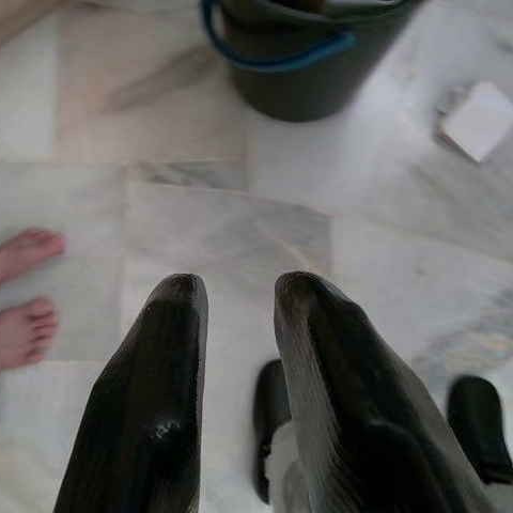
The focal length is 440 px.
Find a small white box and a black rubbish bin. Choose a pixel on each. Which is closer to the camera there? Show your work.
Small white box: at (482, 118), depth ≈ 67.0 cm
Black rubbish bin: at (299, 63), depth ≈ 45.6 cm
Depths: 45.6 < 67.0
Closer to the camera: black rubbish bin
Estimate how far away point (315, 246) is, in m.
0.68
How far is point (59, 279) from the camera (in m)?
0.70
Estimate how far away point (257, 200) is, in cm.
69.5
